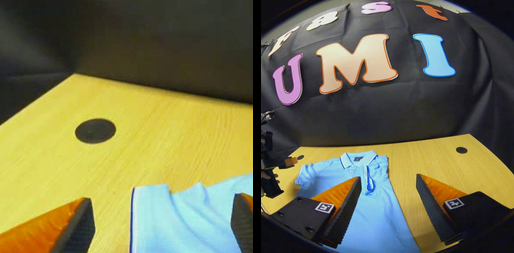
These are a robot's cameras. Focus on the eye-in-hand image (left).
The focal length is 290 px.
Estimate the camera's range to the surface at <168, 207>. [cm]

It's about 24.4cm away.

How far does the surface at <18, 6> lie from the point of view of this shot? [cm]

It's 38.6cm away.

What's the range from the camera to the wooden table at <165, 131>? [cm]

Roughly 34.9cm from the viewpoint.

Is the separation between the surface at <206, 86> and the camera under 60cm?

yes

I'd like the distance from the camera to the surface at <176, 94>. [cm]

41.2cm, roughly.

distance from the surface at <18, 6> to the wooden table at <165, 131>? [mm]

The distance is about 314mm.

